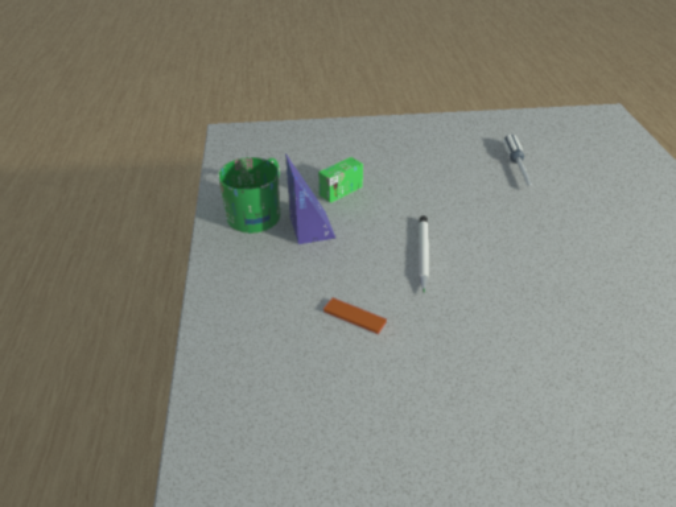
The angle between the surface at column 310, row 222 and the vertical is 0°.
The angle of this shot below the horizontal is 41°.
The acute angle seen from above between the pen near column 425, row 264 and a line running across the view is 84°.
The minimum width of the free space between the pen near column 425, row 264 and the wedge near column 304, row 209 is 10.0 centimetres.
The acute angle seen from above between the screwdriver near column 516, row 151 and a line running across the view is 89°.
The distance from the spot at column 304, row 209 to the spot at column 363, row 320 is 15.2 centimetres.
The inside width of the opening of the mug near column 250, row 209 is 7.0 centimetres.
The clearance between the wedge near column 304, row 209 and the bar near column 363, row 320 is 10.1 centimetres.
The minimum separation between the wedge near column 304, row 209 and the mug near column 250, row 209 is 1.0 centimetres.
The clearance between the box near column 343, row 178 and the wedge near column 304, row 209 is 1.9 centimetres.
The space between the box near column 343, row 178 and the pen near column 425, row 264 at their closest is 10.2 centimetres.
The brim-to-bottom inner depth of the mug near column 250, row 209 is 6.2 centimetres.
